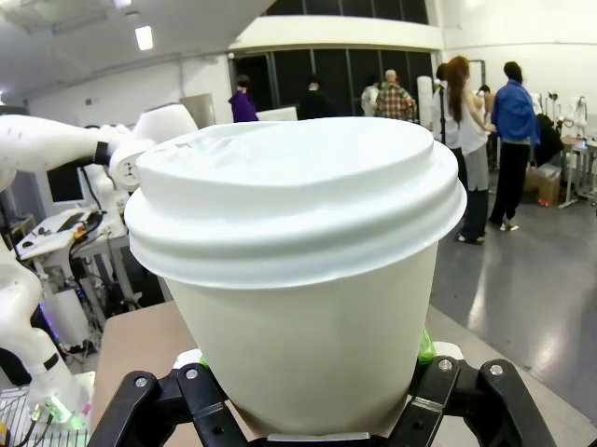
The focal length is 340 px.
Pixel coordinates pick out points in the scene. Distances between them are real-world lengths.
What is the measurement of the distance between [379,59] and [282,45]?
2.086m

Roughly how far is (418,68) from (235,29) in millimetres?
4329

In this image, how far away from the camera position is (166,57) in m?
5.397

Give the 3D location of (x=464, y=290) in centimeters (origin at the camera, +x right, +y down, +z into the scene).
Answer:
(123.6, 44.4, 230.7)

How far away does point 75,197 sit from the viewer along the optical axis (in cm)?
255.9

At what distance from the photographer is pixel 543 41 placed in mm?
3836

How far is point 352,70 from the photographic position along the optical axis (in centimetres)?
630.5

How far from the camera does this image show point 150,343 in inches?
30.89

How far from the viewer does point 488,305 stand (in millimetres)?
2082

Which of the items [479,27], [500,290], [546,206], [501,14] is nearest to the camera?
[500,290]

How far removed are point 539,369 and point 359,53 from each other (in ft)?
21.329

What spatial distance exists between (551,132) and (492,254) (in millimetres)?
2053

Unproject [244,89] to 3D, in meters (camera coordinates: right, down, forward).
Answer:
(-0.719, -1.884, 4.233)

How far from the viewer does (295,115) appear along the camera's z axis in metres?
5.348

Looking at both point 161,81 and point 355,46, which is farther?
point 355,46

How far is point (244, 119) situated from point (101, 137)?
151.24 inches

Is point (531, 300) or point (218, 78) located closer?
point (531, 300)

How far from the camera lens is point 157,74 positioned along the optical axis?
17.929 ft

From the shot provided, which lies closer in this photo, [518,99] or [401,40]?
[518,99]

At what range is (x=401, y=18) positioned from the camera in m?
6.102

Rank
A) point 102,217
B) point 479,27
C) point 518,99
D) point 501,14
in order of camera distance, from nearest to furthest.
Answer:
point 102,217 → point 518,99 → point 501,14 → point 479,27

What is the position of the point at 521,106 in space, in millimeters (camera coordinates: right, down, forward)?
(2062, -1148, 2511)

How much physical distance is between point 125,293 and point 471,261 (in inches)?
107.94
